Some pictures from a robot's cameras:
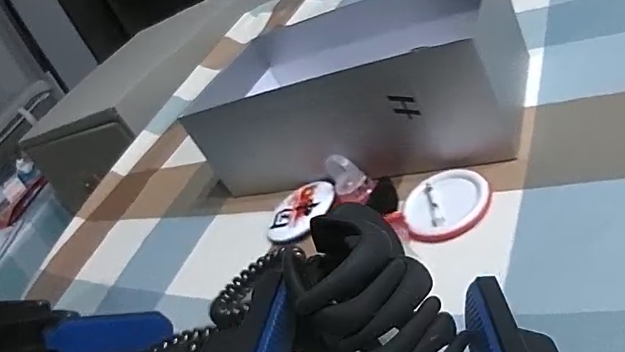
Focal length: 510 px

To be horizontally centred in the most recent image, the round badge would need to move left.
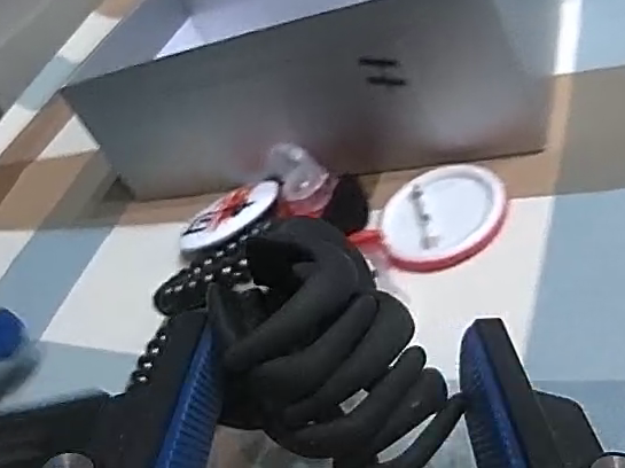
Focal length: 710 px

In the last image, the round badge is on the right.
